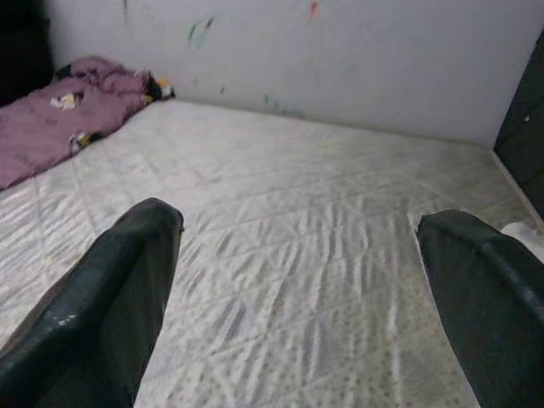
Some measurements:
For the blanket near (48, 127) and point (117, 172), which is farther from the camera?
the blanket near (48, 127)
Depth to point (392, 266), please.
73.1 cm
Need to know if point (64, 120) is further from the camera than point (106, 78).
no
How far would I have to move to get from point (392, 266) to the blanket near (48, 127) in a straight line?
108.9 cm
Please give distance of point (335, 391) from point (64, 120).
115.2 cm
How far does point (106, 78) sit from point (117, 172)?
68.0 cm
